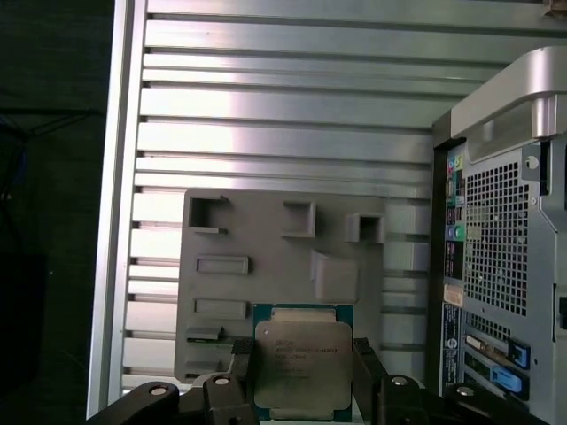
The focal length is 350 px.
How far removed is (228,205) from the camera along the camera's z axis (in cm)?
38.4

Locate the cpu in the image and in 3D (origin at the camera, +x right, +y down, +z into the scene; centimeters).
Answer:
[303,365], at (0.9, 6.4, 15.1)

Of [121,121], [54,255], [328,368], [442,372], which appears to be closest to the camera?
[328,368]

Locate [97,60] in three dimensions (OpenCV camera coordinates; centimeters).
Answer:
(-67.1, -56.8, 126.9)

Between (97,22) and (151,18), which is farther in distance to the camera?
(97,22)

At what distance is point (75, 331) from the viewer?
1.21 meters

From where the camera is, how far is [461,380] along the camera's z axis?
1.169 ft

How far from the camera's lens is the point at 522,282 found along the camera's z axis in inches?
9.64

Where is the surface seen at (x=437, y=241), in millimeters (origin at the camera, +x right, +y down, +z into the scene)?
(163, 26, 368)

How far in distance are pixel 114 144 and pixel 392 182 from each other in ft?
1.03

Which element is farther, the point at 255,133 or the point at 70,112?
the point at 70,112

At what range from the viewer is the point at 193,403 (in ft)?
0.34

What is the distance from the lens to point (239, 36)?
39.8 cm

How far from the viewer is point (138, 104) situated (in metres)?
0.40

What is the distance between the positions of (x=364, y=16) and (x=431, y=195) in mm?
218

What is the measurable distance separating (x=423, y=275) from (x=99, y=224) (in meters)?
0.36

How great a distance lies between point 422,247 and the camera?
15.16 inches

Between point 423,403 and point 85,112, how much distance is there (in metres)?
1.30
